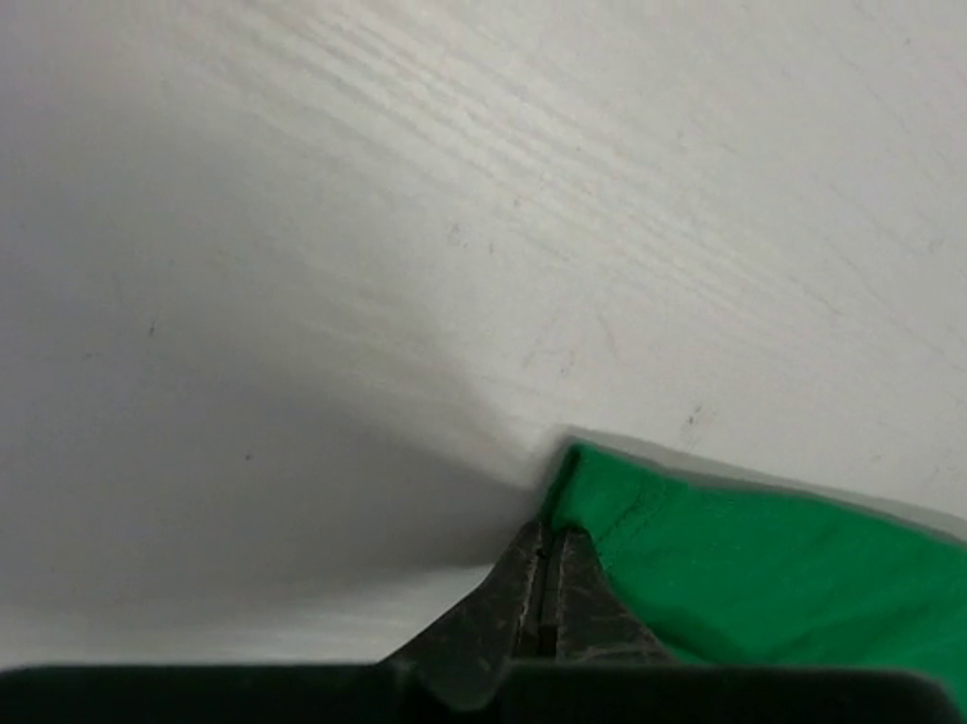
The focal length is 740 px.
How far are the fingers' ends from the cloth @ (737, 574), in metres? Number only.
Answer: 0.062
